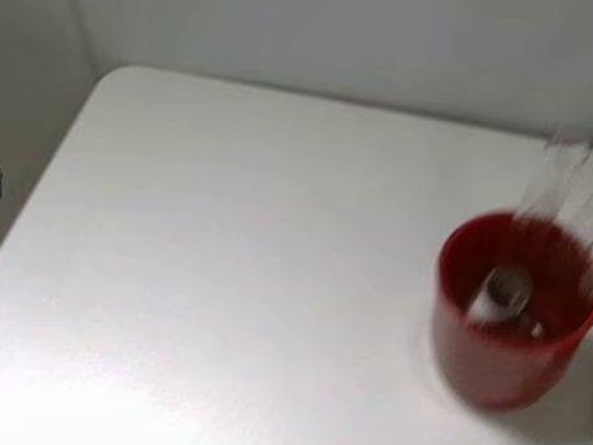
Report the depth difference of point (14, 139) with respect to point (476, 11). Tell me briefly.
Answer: 28.8 centimetres behind.
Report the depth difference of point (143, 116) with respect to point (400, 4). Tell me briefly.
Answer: 10.4 centimetres behind.
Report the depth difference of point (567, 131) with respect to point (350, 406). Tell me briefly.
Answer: 10.3 centimetres behind.
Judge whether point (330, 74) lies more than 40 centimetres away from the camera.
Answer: Yes
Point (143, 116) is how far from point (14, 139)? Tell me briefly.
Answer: About 23.4 centimetres, straight-line.
